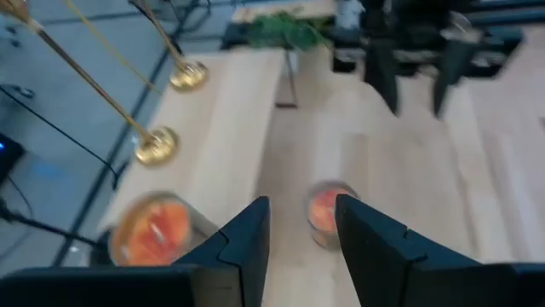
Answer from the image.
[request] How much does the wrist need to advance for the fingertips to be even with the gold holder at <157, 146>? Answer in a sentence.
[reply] The gold holder at <157, 146> lies ahead of the gripper tips, along the gripper axis, by 267 millimetres.
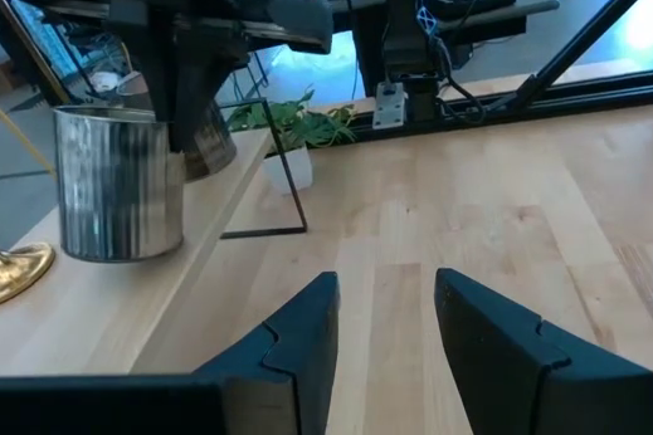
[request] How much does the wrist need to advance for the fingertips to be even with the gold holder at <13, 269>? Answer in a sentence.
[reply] The gold holder lies ahead of the gripper tips, along the gripper axis, by 167 millimetres.
